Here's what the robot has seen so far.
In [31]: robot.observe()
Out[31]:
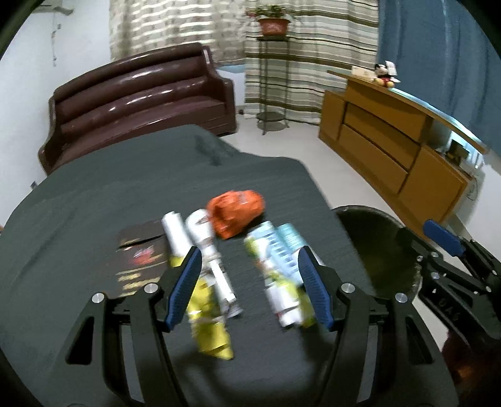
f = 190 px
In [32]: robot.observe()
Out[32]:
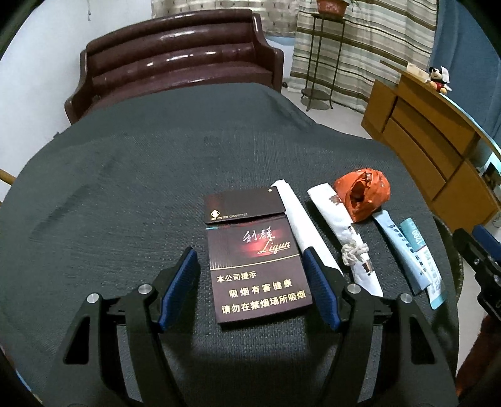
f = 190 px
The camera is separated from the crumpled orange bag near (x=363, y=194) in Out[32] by 136 mm.
